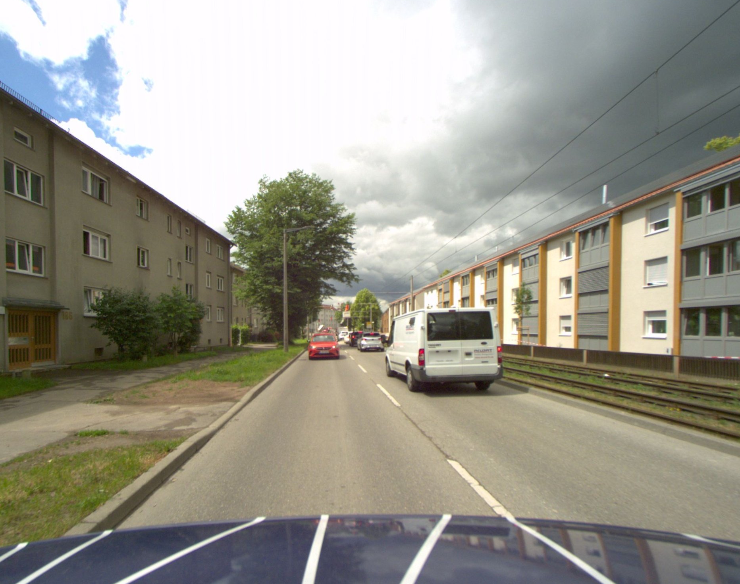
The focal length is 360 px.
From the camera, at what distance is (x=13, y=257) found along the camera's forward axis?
12438 mm

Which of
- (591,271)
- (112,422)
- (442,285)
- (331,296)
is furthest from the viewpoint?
(442,285)

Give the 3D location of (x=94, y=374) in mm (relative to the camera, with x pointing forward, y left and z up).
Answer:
(11797, 10156, -2982)

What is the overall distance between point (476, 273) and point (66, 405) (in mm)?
40111

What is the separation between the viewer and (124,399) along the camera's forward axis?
25.5 ft

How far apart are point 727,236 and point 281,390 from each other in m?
18.8

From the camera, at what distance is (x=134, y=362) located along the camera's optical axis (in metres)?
14.9

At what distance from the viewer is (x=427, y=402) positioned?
826 cm

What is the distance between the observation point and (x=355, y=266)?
33965mm

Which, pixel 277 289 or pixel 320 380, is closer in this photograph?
pixel 320 380

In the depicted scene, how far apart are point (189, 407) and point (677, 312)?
21.2 metres

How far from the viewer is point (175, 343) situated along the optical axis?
1932cm

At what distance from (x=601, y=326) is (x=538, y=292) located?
22.4ft

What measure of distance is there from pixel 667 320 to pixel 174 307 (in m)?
24.3

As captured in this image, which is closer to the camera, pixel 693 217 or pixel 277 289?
pixel 693 217

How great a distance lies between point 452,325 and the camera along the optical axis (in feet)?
34.2

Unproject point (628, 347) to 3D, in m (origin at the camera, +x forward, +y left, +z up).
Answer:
(21.72, -13.96, -3.25)

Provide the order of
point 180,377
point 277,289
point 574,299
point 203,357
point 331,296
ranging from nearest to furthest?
point 180,377, point 203,357, point 574,299, point 277,289, point 331,296

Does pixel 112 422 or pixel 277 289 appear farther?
pixel 277 289

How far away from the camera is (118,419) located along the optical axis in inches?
237

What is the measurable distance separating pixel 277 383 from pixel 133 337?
7.09 meters

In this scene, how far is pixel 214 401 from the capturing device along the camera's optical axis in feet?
26.0

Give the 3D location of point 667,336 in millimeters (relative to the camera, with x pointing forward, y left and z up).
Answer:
(19496, -14243, -2333)
